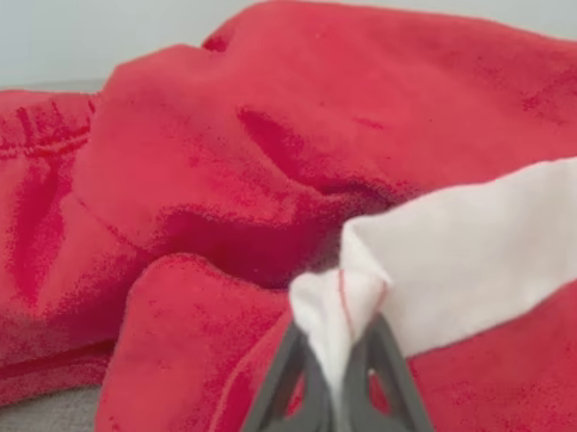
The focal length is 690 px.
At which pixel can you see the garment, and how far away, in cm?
column 249, row 218, 13.9 cm

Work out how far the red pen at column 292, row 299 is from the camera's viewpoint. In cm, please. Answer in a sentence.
There isn't a red pen in this view.

